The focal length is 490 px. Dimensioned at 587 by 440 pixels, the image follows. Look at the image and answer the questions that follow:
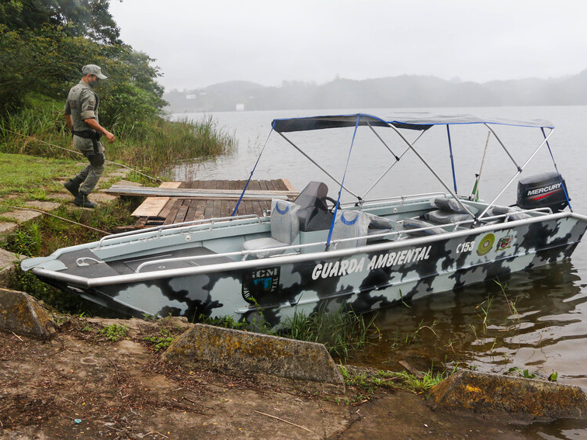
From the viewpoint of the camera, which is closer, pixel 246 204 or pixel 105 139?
pixel 246 204

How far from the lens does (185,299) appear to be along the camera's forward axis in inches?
184

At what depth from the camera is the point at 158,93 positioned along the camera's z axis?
3154 cm

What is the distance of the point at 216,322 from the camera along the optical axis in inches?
190

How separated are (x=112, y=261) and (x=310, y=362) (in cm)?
295

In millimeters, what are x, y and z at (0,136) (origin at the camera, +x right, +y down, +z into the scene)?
(-7525, -2153, 12716)

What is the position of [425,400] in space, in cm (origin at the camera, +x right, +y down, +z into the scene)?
(89, 122, 332)

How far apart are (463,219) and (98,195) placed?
619 cm

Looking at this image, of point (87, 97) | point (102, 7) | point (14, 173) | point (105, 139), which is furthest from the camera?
point (102, 7)

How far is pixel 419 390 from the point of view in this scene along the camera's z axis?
11.5 ft

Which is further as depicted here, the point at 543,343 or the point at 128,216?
the point at 128,216

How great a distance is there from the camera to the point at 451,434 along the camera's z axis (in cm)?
293

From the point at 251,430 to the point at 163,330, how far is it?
1438 mm

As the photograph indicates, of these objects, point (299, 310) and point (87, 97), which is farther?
point (87, 97)

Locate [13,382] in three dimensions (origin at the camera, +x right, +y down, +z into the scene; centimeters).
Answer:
(-161, 93, 285)

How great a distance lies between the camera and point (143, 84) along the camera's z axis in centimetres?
2718

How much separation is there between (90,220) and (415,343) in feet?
16.4

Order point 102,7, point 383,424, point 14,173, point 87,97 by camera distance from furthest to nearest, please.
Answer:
point 102,7
point 14,173
point 87,97
point 383,424

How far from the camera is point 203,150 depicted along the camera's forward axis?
59.7 ft

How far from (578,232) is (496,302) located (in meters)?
2.12

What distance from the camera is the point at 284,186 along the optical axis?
1160 cm

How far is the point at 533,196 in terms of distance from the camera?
7.41 m

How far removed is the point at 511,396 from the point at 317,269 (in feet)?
7.74
